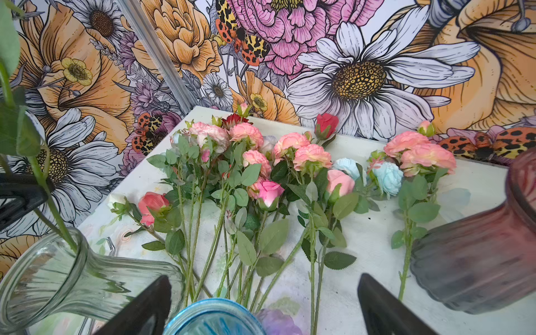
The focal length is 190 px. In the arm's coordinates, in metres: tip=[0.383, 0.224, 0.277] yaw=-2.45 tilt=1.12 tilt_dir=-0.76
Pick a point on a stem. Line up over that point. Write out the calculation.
Stem: pixel (278, 275)
Spot straight below the gripper: (303, 313)
Gap right in the image ≈ -0.038 m
Gap up in the image ≈ 0.053 m
Image right, in the arm's axes = (cos(yaw), sin(yaw)) = (cos(-2.45), sin(-2.45)) = (-0.770, -0.638)
Image up, in the arm's axes = (-sin(yaw), cos(yaw)) = (0.638, -0.770)
Move = gap right × image right + gap up × image up = -0.038 × (-0.770, -0.638) + 0.053 × (0.638, -0.770) = (0.063, -0.017) m
Target = tip + move = (0.383, 0.224) + (0.063, -0.017) = (0.446, 0.207) m
Distance to move = √(0.063² + (-0.017)²) = 0.065 m
Lined up already (within 0.02 m)? 0.065 ≥ 0.02, so no
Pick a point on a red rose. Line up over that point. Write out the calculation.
Red rose: pixel (326, 120)
Spot straight below the gripper: (303, 313)
Gap right in the image ≈ 0.106 m
Gap up in the image ≈ 0.366 m
Image right, in the arm's axes = (cos(yaw), sin(yaw)) = (cos(-2.45), sin(-2.45)) = (-0.770, -0.638)
Image up, in the arm's axes = (-sin(yaw), cos(yaw)) = (0.638, -0.770)
Move = gap right × image right + gap up × image up = 0.106 × (-0.770, -0.638) + 0.366 × (0.638, -0.770) = (0.152, -0.349) m
Target = tip + move = (0.383, 0.224) + (0.152, -0.349) = (0.535, -0.125) m
Distance to move = √(0.152² + (-0.349)²) = 0.381 m
Lined up already (within 0.02 m)? 0.381 ≥ 0.02, so no
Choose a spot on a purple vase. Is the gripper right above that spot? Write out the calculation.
Purple vase: pixel (473, 258)
Spot straight below the gripper: (303, 313)
Gap right in the image ≈ 0.192 m
Gap up in the image ≈ 0.038 m
Image right, in the arm's axes = (cos(yaw), sin(yaw)) = (cos(-2.45), sin(-2.45)) = (-0.770, -0.638)
Image up, in the arm's axes = (-sin(yaw), cos(yaw)) = (0.638, -0.770)
Move = gap right × image right + gap up × image up = 0.192 × (-0.770, -0.638) + 0.038 × (0.638, -0.770) = (-0.124, -0.152) m
Target = tip + move = (0.383, 0.224) + (-0.124, -0.152) = (0.259, 0.072) m
Distance to move = √((-0.124)² + (-0.152)²) = 0.196 m
Lined up (within 0.02 m)? 0.196 ≥ 0.02, so no
